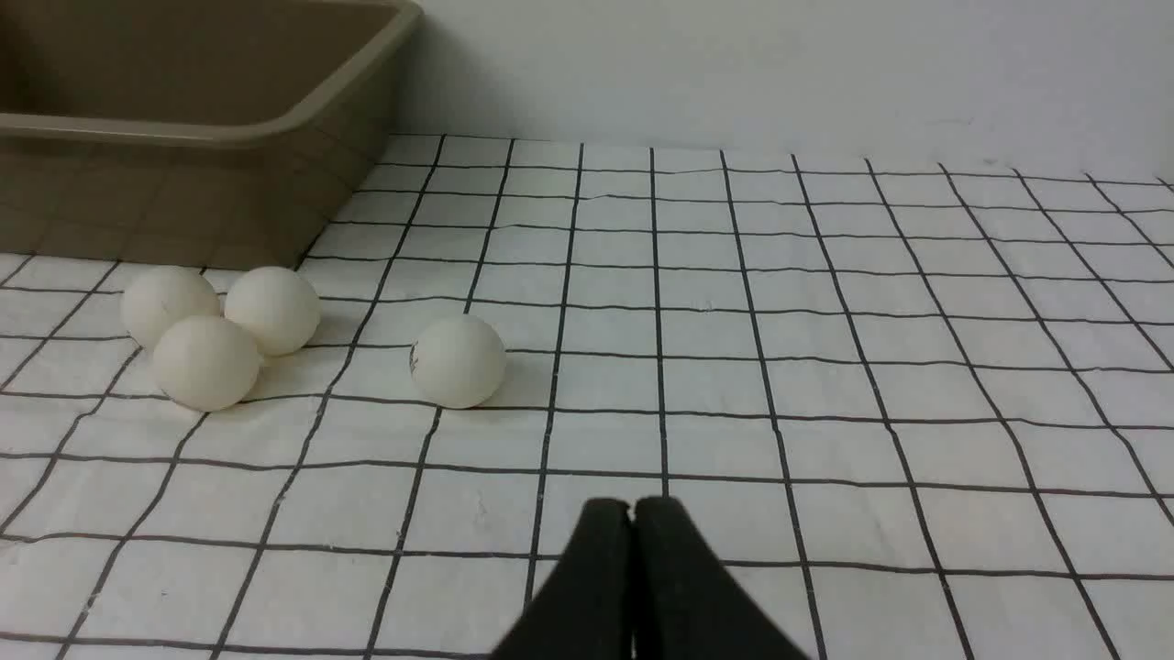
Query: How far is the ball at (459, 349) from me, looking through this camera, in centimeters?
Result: 34.0 cm or so.
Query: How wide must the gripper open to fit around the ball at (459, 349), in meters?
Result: About 0.040 m across.
